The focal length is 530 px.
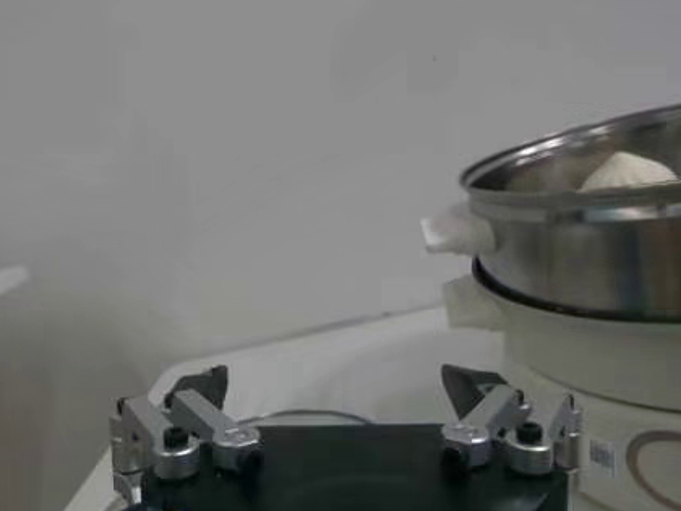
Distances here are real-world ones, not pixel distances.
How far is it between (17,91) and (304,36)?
0.390 m

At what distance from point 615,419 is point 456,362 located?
285 millimetres

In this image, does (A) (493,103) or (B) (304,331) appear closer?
(A) (493,103)

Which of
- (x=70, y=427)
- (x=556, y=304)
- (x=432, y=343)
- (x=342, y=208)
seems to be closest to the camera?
(x=556, y=304)

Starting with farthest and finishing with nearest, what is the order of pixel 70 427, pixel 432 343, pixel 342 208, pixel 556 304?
1. pixel 70 427
2. pixel 342 208
3. pixel 432 343
4. pixel 556 304

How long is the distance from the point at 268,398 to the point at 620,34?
614mm

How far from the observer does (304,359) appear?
0.689 metres

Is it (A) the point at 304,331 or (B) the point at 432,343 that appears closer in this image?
(B) the point at 432,343

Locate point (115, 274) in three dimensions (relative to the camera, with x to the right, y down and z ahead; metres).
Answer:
(-0.324, 0.028, 0.746)

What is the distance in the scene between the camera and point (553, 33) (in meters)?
0.670

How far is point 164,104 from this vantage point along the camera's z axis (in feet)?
2.250

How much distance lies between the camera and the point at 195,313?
2.500ft

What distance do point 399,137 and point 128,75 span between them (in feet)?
1.192

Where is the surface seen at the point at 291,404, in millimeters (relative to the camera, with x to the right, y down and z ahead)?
(-56, 164, 587)

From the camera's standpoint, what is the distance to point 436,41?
2.201 ft

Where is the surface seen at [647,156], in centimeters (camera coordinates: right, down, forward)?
(26.8, -8.7, 48.0)

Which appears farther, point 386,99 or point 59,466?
point 59,466

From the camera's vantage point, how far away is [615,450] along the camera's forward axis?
1.042ft

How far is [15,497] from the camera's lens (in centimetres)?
84.5

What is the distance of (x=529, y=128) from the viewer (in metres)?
0.700

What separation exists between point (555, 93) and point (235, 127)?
0.412 m

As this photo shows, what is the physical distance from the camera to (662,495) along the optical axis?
1.004 feet

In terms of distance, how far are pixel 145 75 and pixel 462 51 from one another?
1.341 ft
